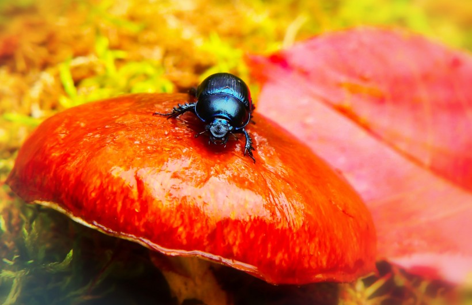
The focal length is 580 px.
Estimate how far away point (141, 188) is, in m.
0.091
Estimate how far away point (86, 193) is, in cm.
9.2
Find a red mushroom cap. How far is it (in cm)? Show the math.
Pixel: (197, 189)
Endpoints: (25, 143), (373, 238)
Span in the image = √((373 − 25)² + (238 − 143)²) = 361 px
Physical span ≈ 5.9 cm
Distance from the camera = focal length × physical span ÷ span in the image = 580 × 5.9 ÷ 361 = 9.5 cm
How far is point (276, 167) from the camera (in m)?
0.101
